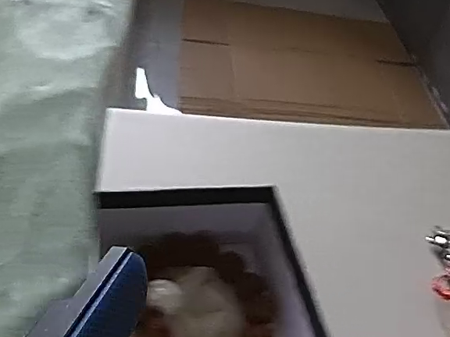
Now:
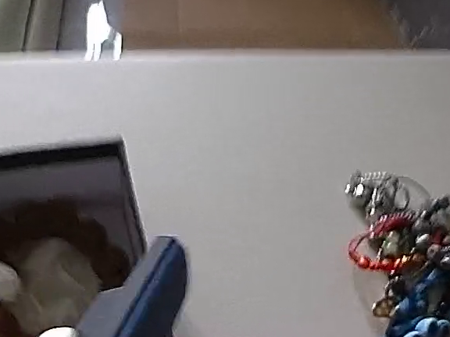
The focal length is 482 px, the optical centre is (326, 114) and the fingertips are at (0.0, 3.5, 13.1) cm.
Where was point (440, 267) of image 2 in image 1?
out of view
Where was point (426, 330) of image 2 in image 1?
out of view
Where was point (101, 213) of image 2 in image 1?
[240, 248]
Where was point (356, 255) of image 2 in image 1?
[439, 289]
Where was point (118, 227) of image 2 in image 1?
[252, 260]
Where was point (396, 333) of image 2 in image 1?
out of view
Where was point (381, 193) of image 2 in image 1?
out of view
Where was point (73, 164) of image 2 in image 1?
[222, 205]
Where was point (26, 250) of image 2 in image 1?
[174, 275]
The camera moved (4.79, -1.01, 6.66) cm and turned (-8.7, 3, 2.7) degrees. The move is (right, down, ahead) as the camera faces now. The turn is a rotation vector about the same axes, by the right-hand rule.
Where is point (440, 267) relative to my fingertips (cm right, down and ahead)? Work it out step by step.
Same point in image 1: out of view, so can't triangulate
Estimated depth ≈ 26.0 cm
Right of the camera ≈ 6.5 cm
Down from the camera ≈ 8.7 cm
Offset = (right, down, depth) - fingertips = (6.5, 8.7, 26.0) - (0.0, 3.5, 13.1) = (6.5, 5.2, 12.9) cm
Is that point where the fingertips would close? no
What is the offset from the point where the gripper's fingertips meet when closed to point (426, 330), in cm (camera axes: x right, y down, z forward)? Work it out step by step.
Same point in image 1: out of view, so can't triangulate
Estimated depth ≈ 22.3 cm
Right of the camera ≈ 5.1 cm
Down from the camera ≈ 10.9 cm
Offset = (right, down, depth) - fingertips = (5.1, 10.9, 22.3) - (0.0, 3.5, 13.1) = (5.1, 7.4, 9.2) cm
Is that point where the fingertips would close? no
